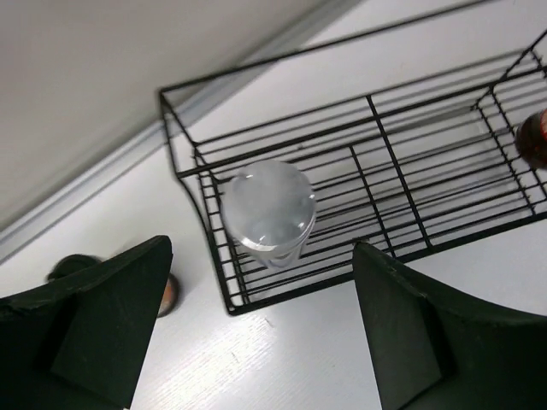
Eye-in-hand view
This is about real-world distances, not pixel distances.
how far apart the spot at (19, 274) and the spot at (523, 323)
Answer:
Approx. 61.4 centimetres.
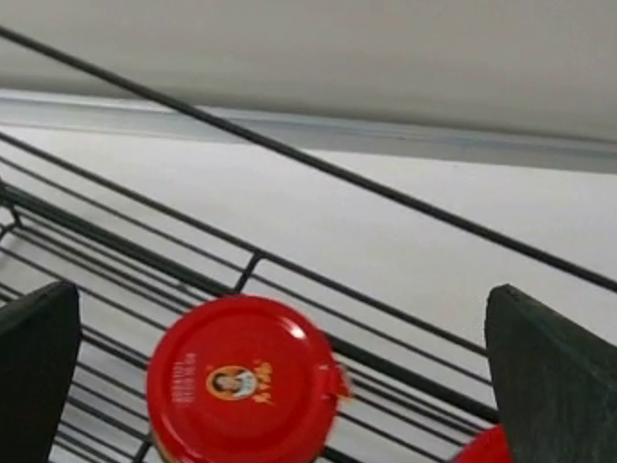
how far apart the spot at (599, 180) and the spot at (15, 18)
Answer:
Approx. 53.4 centimetres.
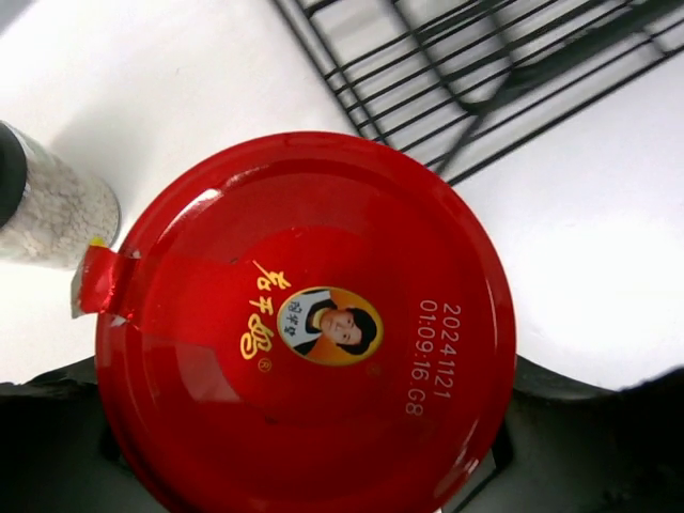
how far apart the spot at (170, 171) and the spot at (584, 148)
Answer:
Approx. 28.0 centimetres.
